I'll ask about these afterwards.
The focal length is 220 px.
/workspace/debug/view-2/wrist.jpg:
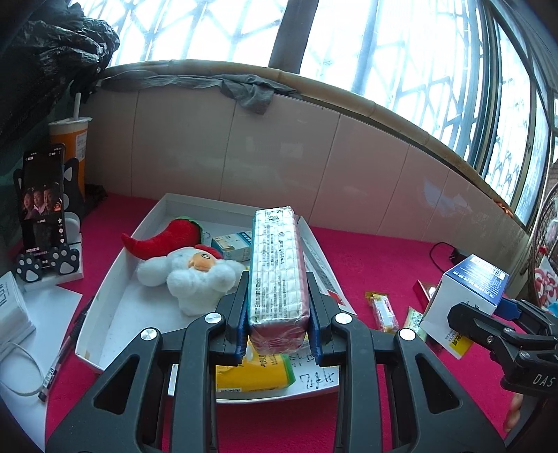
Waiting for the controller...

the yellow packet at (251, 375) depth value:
14.0 centimeters
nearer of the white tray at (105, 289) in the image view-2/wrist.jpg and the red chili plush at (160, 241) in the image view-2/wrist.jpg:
The white tray
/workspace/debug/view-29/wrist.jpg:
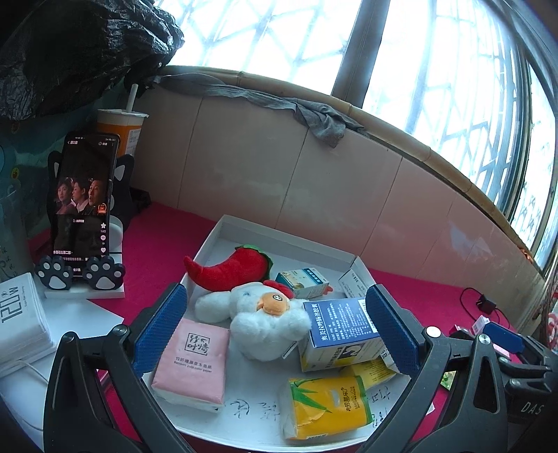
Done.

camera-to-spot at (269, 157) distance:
36.2 centimeters
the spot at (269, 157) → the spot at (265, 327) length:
29.1 centimeters
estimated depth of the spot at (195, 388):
10.8 centimeters
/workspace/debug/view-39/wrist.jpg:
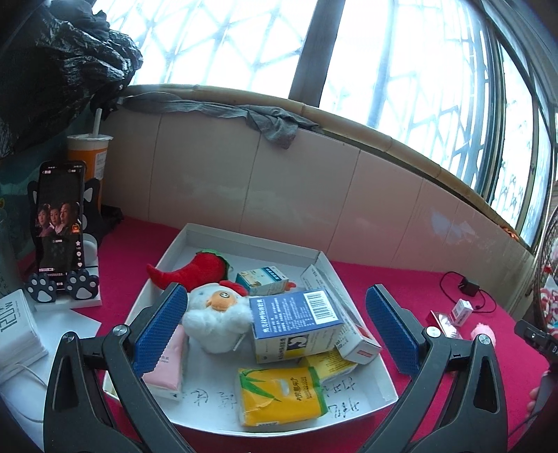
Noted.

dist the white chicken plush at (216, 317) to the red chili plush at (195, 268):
9.7 centimeters
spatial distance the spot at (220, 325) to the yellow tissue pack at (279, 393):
7.8 centimeters
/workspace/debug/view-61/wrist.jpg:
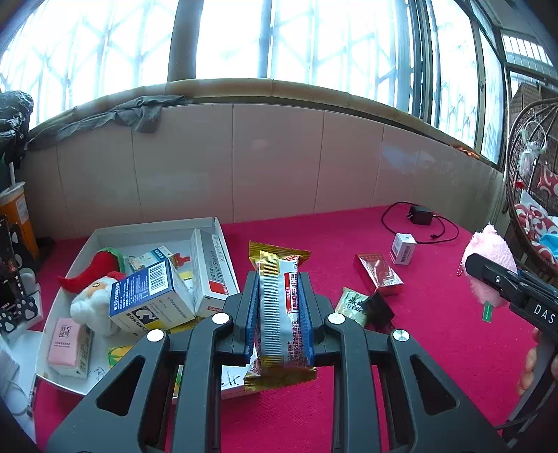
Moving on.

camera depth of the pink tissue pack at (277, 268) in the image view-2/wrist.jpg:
9.8 centimeters
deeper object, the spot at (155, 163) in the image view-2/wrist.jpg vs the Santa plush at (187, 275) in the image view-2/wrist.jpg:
The spot at (155, 163) in the image view-2/wrist.jpg
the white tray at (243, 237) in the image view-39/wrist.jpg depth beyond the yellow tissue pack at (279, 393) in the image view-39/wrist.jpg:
23.6 centimeters
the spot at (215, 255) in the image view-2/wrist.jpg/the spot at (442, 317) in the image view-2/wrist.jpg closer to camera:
The spot at (442, 317) in the image view-2/wrist.jpg
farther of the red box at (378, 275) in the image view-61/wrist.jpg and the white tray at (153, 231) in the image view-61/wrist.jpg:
The white tray
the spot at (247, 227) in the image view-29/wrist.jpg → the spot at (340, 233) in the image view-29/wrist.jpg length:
19.0 centimeters
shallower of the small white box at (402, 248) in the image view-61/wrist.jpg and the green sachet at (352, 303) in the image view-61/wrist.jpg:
The green sachet
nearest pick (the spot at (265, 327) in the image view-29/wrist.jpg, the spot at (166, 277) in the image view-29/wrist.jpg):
The spot at (265, 327) in the image view-29/wrist.jpg
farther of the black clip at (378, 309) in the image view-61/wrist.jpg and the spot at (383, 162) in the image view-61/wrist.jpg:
The spot at (383, 162) in the image view-61/wrist.jpg
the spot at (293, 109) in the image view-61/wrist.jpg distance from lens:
39.4 centimeters
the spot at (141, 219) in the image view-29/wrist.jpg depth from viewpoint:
31.3 centimeters
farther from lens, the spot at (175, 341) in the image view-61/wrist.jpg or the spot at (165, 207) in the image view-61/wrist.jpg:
The spot at (165, 207) in the image view-61/wrist.jpg
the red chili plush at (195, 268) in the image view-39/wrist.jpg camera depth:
24.9 centimeters
